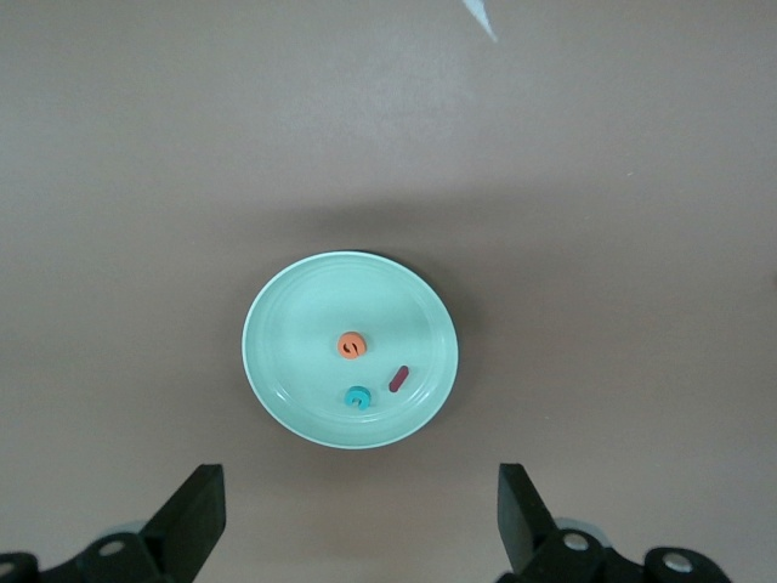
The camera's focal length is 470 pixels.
the blue plate at pixel (x=333, y=400) est. width (cm) = 19.5
the blue plate at pixel (x=333, y=400) depth estimate (cm) = 46.6
